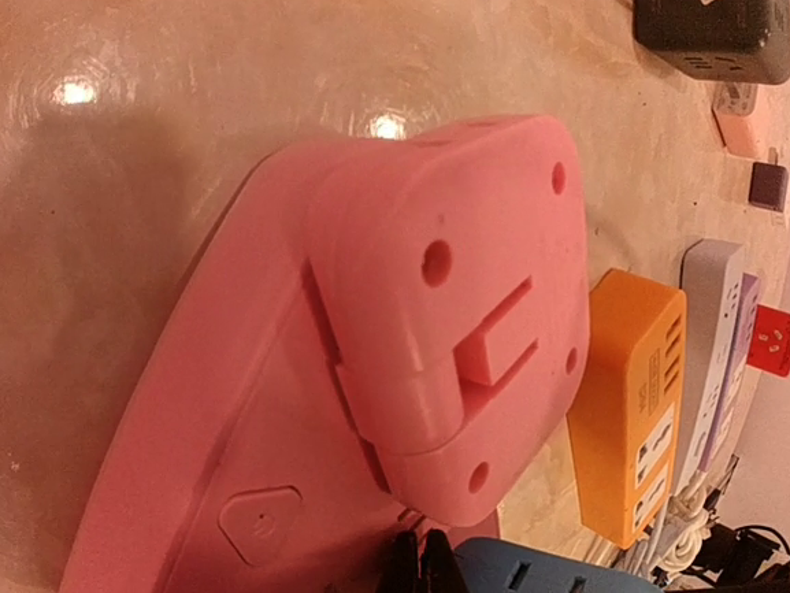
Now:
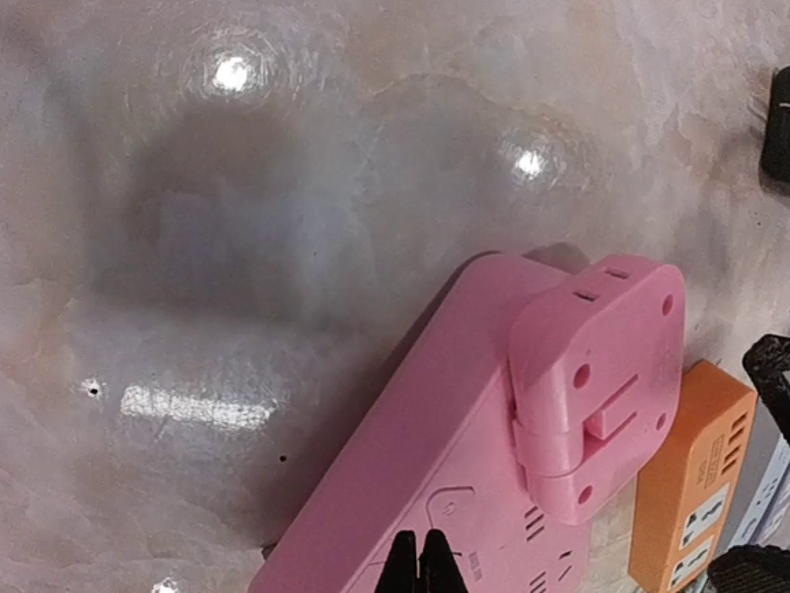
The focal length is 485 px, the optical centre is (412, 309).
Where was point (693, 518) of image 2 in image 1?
[643, 451]
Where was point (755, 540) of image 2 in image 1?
[706, 457]
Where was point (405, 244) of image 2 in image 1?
[176, 170]
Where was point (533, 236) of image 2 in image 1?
[358, 133]
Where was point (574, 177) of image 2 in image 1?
[401, 52]
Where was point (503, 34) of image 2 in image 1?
out of view
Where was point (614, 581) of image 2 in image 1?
[569, 537]
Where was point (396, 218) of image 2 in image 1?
[156, 136]
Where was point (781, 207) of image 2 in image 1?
[664, 86]
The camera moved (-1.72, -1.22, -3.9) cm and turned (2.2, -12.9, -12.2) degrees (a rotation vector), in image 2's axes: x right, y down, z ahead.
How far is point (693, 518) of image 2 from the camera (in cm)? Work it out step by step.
In image 1: (643, 451)
Lens distortion: too large to triangulate
Depth by eye ≈ 19.8 cm
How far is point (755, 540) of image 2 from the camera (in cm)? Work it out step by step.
In image 1: (706, 457)
Lens distortion: too large to triangulate
Depth by eye ≈ 28.6 cm
